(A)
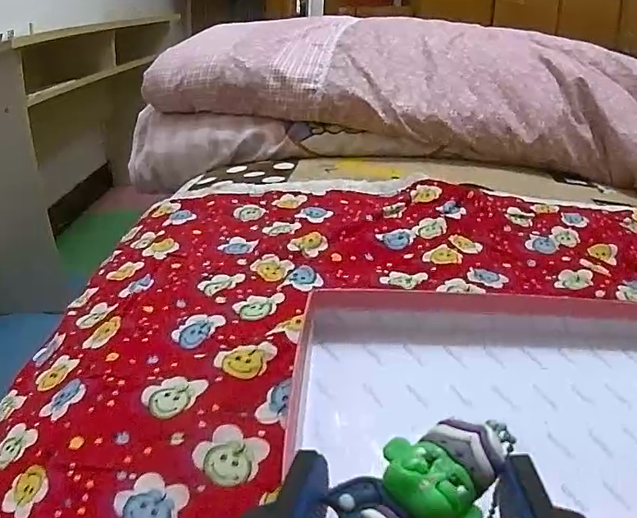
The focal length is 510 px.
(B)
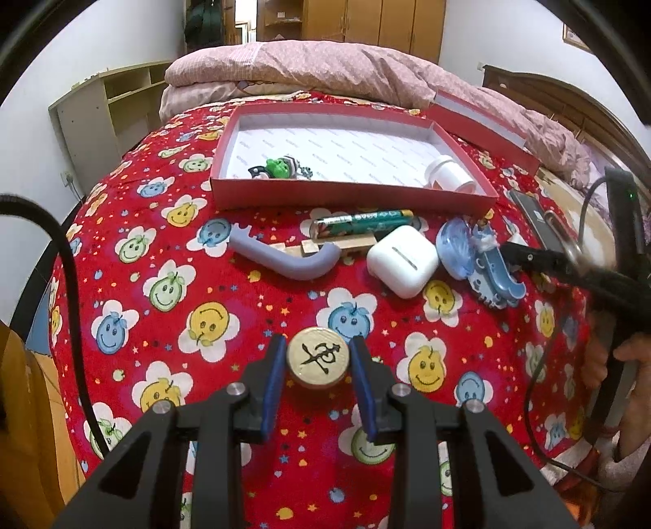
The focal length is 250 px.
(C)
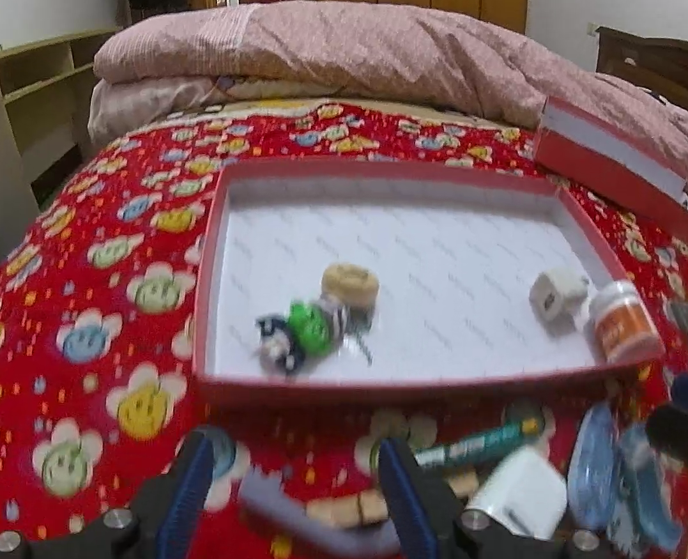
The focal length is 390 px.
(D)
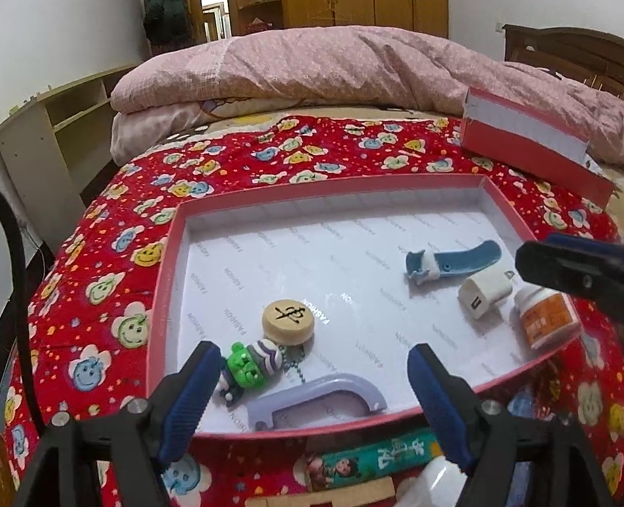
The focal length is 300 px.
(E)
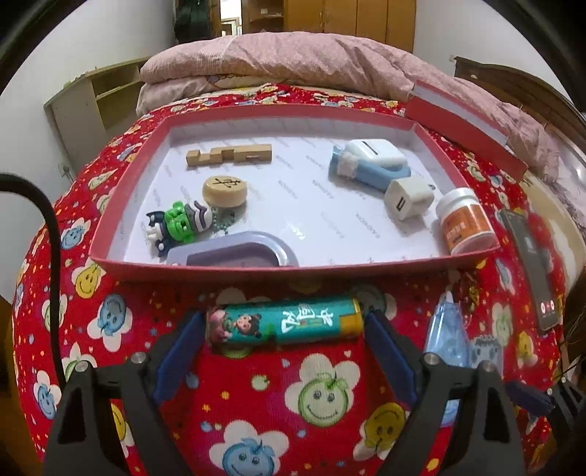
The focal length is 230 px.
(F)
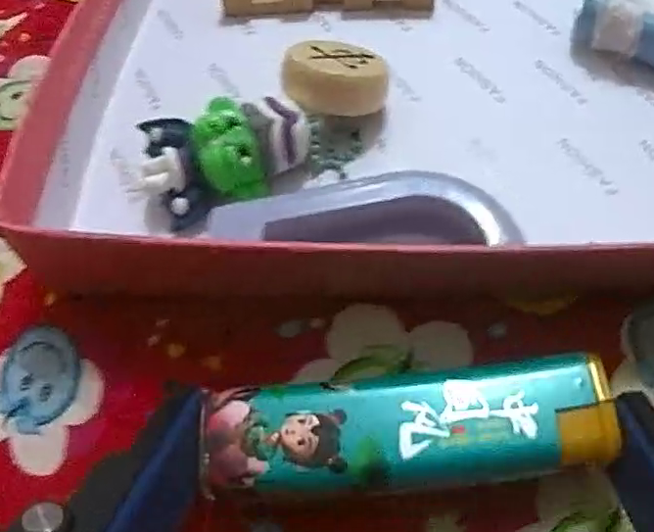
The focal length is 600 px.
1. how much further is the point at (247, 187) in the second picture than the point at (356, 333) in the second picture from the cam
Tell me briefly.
Approximately 25 millimeters.
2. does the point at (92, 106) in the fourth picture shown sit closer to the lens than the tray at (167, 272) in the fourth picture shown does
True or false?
False
